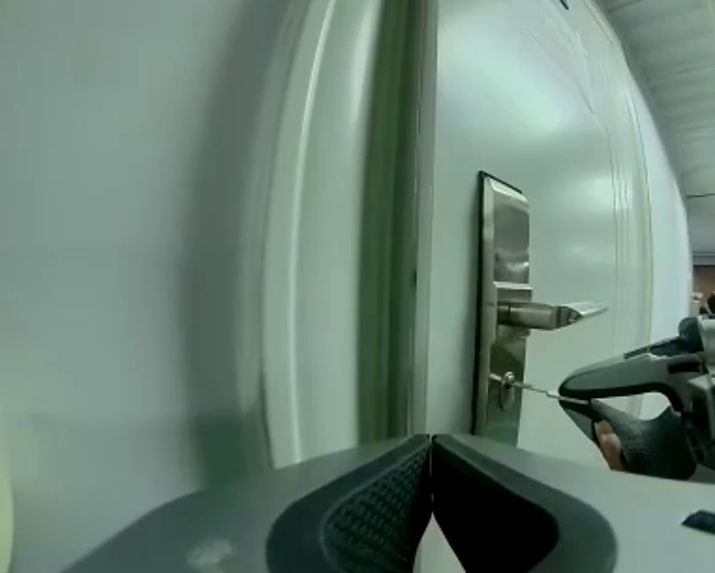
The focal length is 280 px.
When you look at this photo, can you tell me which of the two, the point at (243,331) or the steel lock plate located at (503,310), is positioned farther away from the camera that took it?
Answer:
The steel lock plate located at (503,310).
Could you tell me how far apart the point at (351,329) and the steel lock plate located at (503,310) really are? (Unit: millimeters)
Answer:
~133 mm.
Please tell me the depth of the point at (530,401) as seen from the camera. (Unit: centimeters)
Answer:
~27.0 cm.
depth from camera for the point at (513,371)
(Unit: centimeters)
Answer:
~23.3 cm.
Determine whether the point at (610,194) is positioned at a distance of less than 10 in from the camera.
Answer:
No.
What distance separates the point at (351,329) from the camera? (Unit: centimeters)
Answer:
~20.1 cm.
